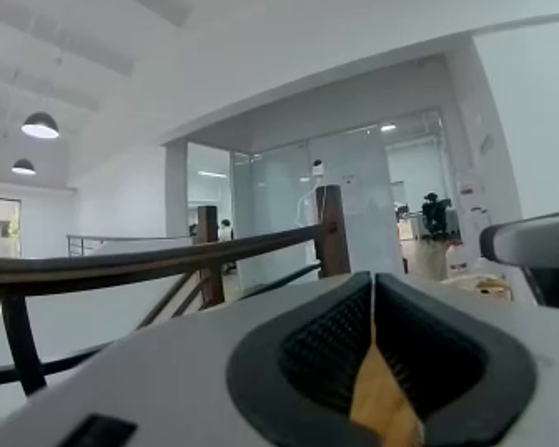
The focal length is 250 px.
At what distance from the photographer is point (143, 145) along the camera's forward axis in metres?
3.654

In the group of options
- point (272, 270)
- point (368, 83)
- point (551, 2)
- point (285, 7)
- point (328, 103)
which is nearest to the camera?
point (551, 2)

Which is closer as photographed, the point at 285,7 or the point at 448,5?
the point at 448,5

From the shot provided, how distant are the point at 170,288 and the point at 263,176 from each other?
290.0 centimetres

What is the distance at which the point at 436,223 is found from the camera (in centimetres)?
572.9

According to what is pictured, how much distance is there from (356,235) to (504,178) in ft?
8.840

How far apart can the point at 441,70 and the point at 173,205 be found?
14.335 ft

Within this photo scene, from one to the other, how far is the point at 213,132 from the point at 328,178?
80.11 inches

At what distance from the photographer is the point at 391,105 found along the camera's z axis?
3.177 metres

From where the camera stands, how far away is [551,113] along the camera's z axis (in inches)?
33.51

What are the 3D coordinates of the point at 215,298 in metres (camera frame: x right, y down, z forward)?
(-0.645, 0.745, 2.684)

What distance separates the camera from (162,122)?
10.309 feet

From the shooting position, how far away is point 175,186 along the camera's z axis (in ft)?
12.180

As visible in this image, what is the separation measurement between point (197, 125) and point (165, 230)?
1.509 meters

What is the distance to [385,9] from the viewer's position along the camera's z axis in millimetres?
1357

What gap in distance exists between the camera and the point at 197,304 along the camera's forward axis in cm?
270.5

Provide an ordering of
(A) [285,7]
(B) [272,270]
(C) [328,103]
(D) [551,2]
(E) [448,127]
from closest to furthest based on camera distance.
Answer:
(D) [551,2], (A) [285,7], (E) [448,127], (C) [328,103], (B) [272,270]

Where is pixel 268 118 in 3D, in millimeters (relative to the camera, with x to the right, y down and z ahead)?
(-269, -1862, 4426)

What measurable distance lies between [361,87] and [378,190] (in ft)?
5.510

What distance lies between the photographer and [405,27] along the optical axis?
1288 mm

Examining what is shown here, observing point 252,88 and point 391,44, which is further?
point 252,88

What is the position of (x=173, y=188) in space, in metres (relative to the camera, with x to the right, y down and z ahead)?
(-1.502, -0.438, 3.687)

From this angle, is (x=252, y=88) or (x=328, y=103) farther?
(x=328, y=103)
